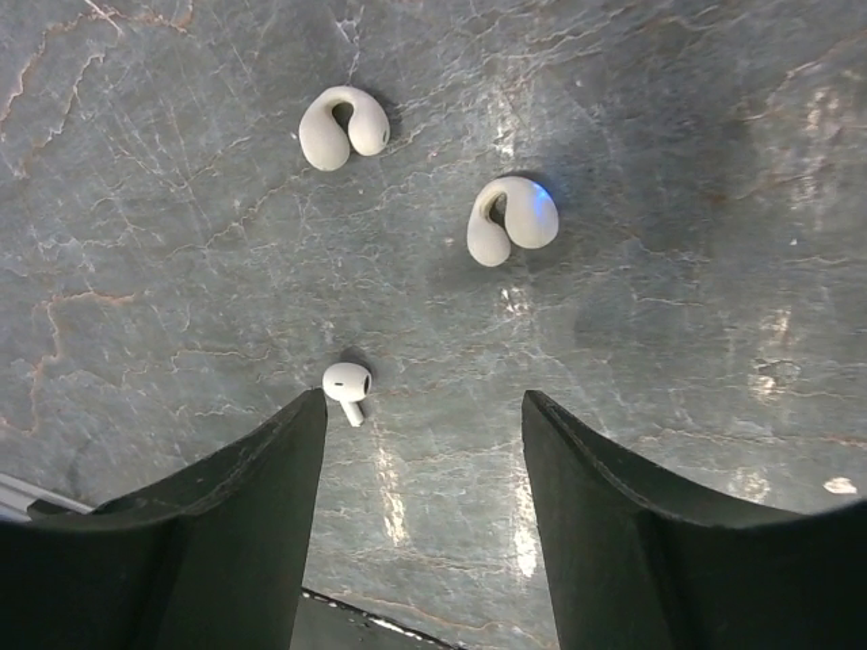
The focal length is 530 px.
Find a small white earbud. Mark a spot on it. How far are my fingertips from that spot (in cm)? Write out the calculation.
Where the fingertips would meet: at (424, 400), depth ≈ 14.9 cm
Small white earbud: at (347, 382), depth ≈ 20.2 cm
Forward = object depth - fingertip depth = 20.2 - 14.9 = 5.3 cm
Right of the fingertips ≈ -3.0 cm
Down from the fingertips ≈ 0.1 cm
Total distance = √(forward² + right² + down²) = √(5.3² + (-3.0)² + 0.1²) = 6.1 cm
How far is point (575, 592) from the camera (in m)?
0.095
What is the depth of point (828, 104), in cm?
11.6
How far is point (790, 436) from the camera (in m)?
0.152
